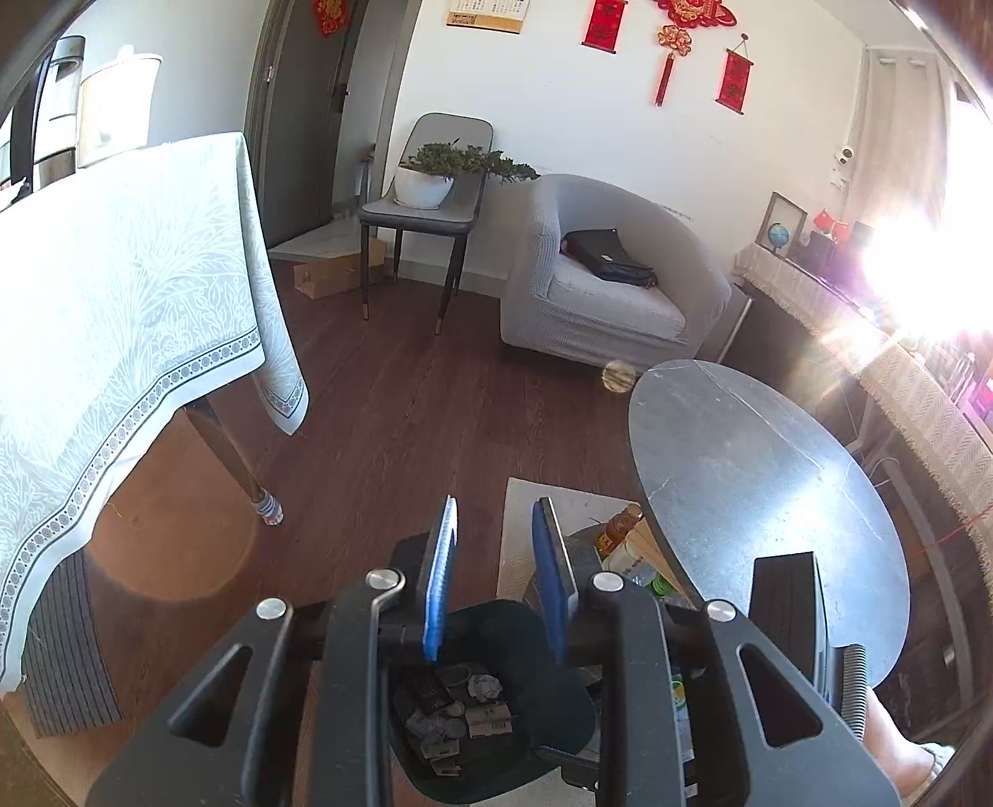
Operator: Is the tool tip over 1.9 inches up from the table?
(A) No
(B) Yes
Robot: (B)
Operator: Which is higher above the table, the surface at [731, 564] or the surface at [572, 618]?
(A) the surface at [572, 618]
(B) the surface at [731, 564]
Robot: (A)
